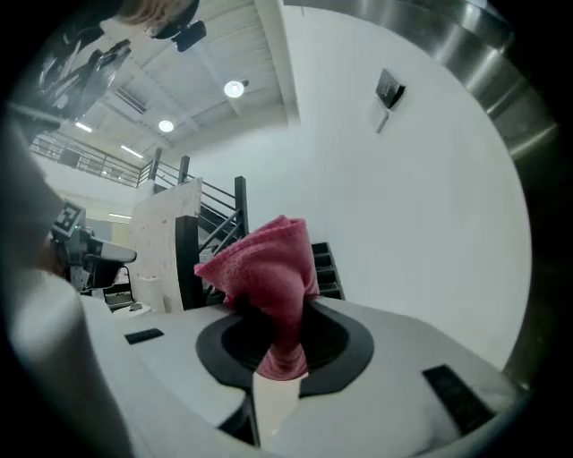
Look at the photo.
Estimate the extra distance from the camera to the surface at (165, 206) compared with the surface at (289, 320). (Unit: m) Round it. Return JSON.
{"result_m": 1.3}
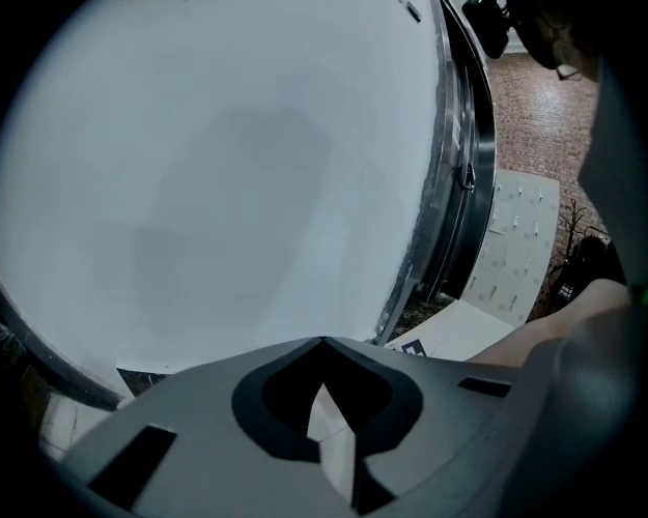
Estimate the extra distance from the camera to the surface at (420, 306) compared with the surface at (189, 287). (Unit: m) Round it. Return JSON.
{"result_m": 0.8}
